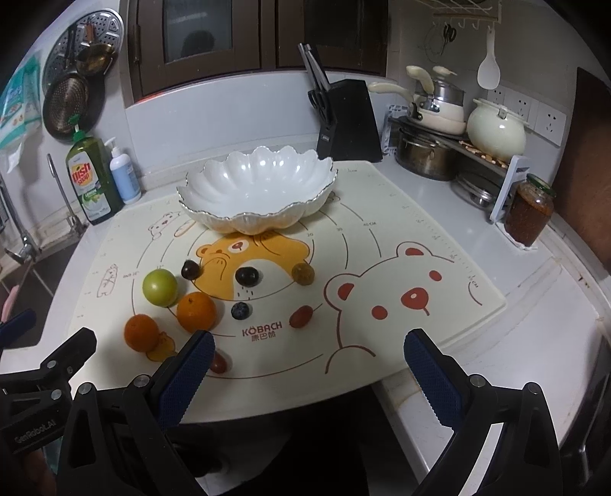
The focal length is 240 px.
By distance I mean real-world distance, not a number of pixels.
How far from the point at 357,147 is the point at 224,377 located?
0.57 metres

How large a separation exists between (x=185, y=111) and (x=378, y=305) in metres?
0.60

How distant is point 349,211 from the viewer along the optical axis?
414 millimetres

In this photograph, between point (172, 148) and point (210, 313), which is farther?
point (172, 148)

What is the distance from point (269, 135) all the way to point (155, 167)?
328mm

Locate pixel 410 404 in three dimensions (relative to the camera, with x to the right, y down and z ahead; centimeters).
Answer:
(10.0, 13.9, 18.4)

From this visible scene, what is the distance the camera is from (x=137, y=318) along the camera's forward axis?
211 millimetres

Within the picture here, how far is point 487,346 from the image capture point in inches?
8.58

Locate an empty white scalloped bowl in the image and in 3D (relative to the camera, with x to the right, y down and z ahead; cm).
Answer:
(260,191), at (-10.0, -14.6, 46.2)

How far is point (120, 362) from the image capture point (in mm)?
200

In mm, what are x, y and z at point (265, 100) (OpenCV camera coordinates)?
(-111, -416, 492)

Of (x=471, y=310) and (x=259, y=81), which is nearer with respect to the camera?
(x=471, y=310)

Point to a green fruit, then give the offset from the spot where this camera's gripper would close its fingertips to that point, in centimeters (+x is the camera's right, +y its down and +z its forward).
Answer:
[159, 286], offset (-17.9, -0.8, 11.0)

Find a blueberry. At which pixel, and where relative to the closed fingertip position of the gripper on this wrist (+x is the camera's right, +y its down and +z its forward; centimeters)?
(241,311), offset (-7.6, 1.8, 12.0)

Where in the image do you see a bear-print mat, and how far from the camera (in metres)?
[420,275], 0.304 metres

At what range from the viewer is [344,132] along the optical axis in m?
0.50

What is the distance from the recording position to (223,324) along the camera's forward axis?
0.823 feet

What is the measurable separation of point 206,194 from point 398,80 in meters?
0.66

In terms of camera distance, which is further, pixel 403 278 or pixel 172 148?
pixel 172 148

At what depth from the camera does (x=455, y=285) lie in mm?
289

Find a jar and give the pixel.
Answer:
(529, 214)

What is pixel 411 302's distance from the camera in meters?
0.27
